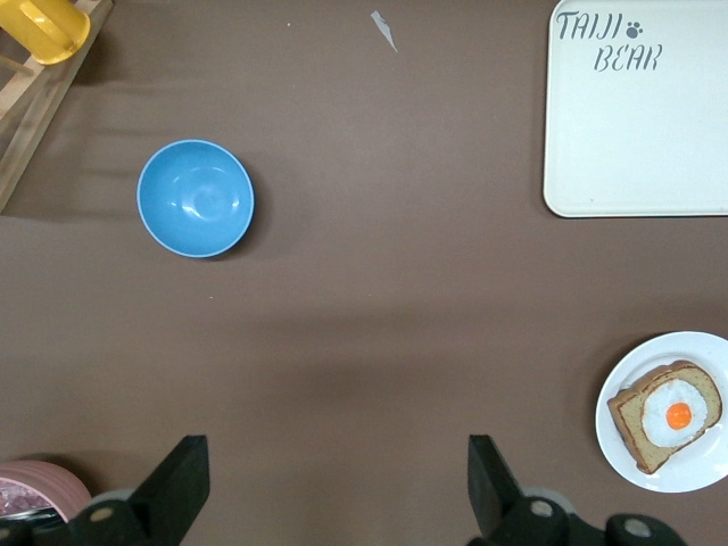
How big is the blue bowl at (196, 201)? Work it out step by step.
True size ~ 13.4 cm
Edge pixels: (196, 140), (196, 257)
Apparent size = 257 - 140 = 117 px
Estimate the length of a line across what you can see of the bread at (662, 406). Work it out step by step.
True size ~ 9.8 cm
Edge pixels: (643, 377), (688, 444)
Apparent size = sqrt((688 - 643)**2 + (444 - 377)**2) = 81 px
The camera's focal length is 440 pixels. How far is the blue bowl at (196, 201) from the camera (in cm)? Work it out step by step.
Depth = focal length * true size / apparent size = 440 * 13.4 / 117 = 50.4 cm
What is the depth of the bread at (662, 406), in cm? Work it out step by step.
Depth = focal length * true size / apparent size = 440 * 9.8 / 81 = 53.2 cm
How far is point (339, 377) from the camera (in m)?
0.586
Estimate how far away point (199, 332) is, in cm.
57.7
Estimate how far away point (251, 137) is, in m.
0.545
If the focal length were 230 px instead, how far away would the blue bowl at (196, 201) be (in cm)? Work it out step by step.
Depth = focal length * true size / apparent size = 230 * 13.4 / 117 = 26.3 cm
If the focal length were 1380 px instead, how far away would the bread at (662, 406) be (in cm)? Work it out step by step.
Depth = focal length * true size / apparent size = 1380 * 9.8 / 81 = 167.0 cm
